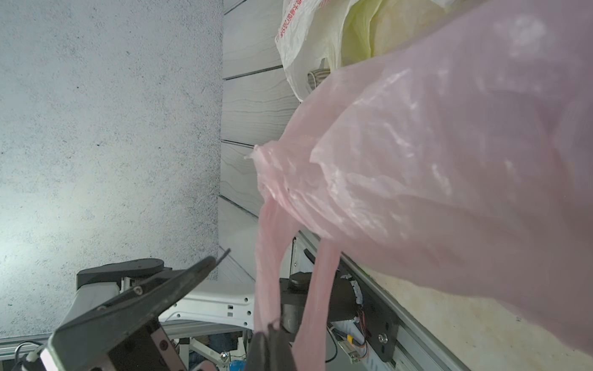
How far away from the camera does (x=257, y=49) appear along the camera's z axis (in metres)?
0.652

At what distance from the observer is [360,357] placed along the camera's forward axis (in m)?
0.463

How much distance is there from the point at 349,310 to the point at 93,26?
2.395 ft

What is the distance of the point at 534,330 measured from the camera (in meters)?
0.257

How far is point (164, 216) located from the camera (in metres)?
0.697

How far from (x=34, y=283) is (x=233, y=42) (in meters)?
0.686

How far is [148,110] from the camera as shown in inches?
25.30

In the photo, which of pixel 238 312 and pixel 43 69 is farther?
pixel 43 69

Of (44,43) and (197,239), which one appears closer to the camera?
(44,43)

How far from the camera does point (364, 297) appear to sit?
45.3 centimetres

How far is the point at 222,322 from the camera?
422 mm

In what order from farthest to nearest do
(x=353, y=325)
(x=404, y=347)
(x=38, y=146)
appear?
(x=38, y=146) → (x=353, y=325) → (x=404, y=347)

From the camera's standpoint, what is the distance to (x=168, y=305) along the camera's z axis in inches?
5.01

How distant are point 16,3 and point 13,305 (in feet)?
1.927

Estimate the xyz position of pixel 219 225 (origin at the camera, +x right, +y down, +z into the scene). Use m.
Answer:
(-0.215, 0.103, 0.770)

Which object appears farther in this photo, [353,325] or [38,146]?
[38,146]

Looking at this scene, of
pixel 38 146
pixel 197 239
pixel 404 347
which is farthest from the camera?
pixel 197 239

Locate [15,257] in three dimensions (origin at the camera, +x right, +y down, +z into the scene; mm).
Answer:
(-604, 143, 563)

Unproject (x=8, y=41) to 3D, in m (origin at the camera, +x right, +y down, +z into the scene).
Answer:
(-0.574, -0.267, 0.504)

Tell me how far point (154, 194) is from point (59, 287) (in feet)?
0.916

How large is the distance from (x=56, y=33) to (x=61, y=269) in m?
0.480

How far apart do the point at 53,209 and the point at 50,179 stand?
0.202ft

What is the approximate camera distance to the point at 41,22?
0.524 m
